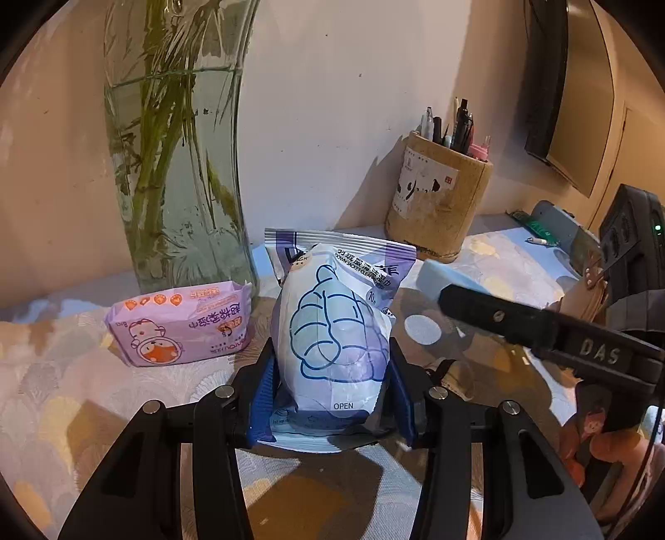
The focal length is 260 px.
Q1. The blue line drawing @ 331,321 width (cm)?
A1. about 3.9 cm

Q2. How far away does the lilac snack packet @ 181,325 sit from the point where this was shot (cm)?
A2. about 11.4 cm

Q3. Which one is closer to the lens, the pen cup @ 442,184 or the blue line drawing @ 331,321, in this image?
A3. the blue line drawing

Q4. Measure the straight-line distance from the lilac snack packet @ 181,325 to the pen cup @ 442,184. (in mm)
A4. about 232 mm

